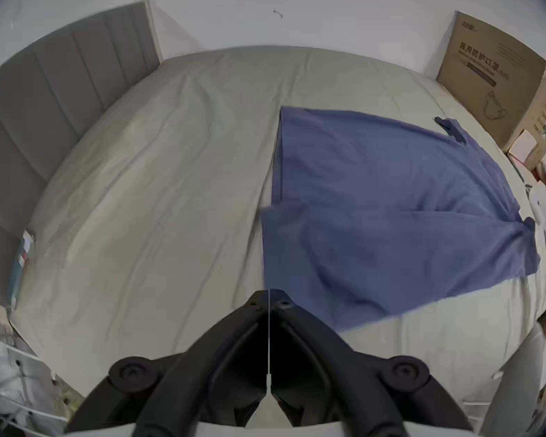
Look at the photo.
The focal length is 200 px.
Please verify whether the lens is less than 0.12 metres from point x=309, y=170.
A. No
B. Yes
Answer:
A
need distance point x=117, y=73 to point x=200, y=57
A. 0.70 metres
B. 0.18 metres
C. 0.36 metres
Answer:
C
Guess how far point x=168, y=93 is from the lens.
A. 0.42 metres
B. 0.78 metres
Answer:
A
is point x=172, y=195 further away than 0.3 metres from cam
A. No
B. Yes
Answer:
A
Taking depth into account, what's the distance between point x=172, y=195 and point x=168, y=93?
A. 0.39 metres
B. 0.23 metres
C. 0.14 metres
Answer:
A
Compute the depth of point x=117, y=73 in camera coordinates.
A. 0.21 metres
B. 0.42 metres
Answer:
B
